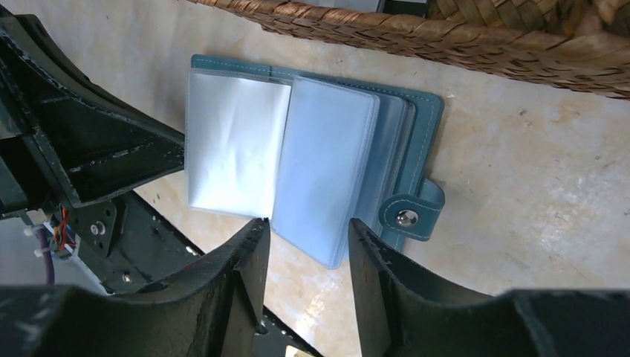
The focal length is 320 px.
The horizontal offset in the image from the tool tip to the wicker basket near (x=475, y=44) is 2.0 inches right.
The approach depth from the fingertips to the wicker basket near (x=475, y=44) is about 0.4 inches.
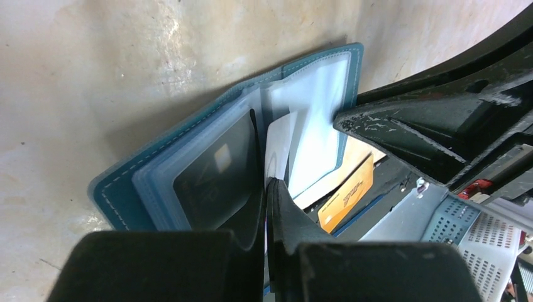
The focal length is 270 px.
The horizontal offset in the image from the tool tip to the white-grey credit card near (x=280, y=143) is 0.2 inches right.
The approach depth from the fingertips to the white-grey credit card near (x=280, y=143) is about 0.7 inches.
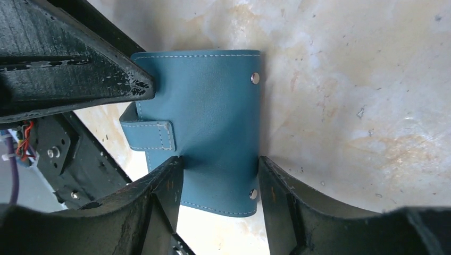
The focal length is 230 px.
The approach depth from the fingertips to the card holder near (x=213, y=106) is about 0.6 inches.
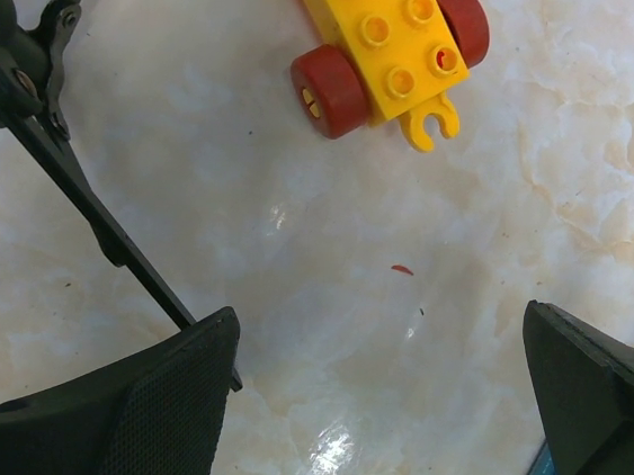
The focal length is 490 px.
The approach depth from the fingertips to the yellow toy block near (x=386, y=39) is about 2.1 inches.
